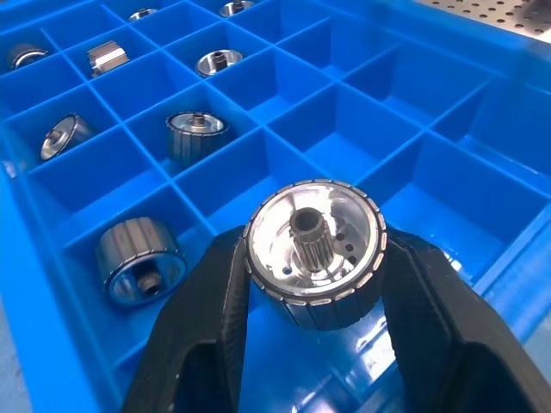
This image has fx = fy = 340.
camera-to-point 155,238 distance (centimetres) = 13.3
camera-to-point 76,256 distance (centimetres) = 13.3
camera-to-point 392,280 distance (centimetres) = 8.6
